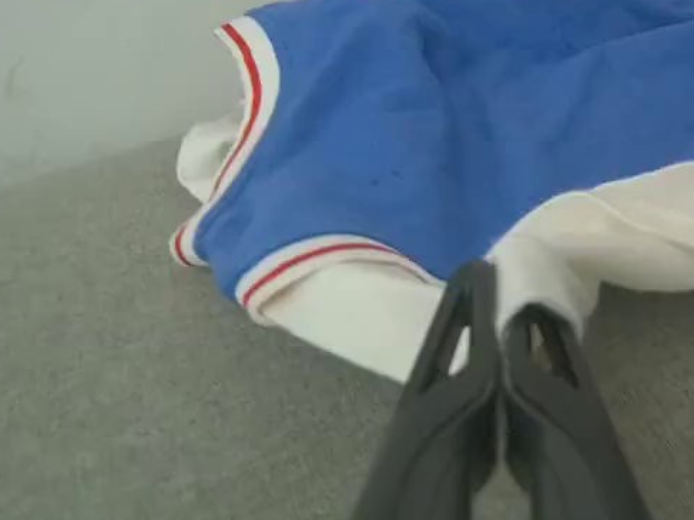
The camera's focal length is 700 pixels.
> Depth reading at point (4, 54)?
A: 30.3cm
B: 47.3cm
B: 47.3cm
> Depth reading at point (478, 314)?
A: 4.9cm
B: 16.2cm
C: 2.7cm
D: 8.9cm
D: 8.9cm
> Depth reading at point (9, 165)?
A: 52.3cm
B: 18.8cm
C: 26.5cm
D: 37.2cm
A: 52.3cm
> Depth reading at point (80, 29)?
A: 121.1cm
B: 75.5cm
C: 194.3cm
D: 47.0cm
D: 47.0cm
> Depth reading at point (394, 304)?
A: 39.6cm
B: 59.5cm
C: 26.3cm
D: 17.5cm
D: 17.5cm
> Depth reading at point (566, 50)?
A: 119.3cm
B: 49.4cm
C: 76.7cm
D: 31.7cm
D: 31.7cm
